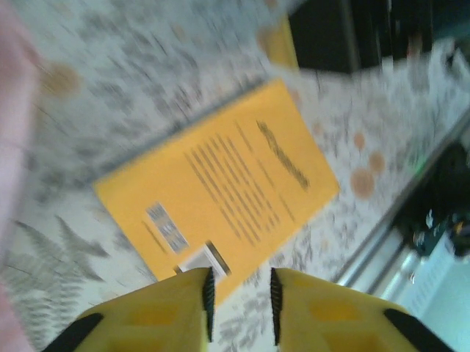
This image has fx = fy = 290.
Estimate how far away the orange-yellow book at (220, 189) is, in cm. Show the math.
Actual size ≈ 14.1 cm
Edges: (185, 130), (262, 261)
Apparent size = √((262 − 185)² + (261 − 130)²) = 152 px
Distance = focal length × actual size / apparent size = 290 × 14.1 / 152 = 26.9 cm
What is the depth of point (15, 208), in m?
0.21
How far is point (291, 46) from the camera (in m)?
0.17
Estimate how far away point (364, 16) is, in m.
0.15
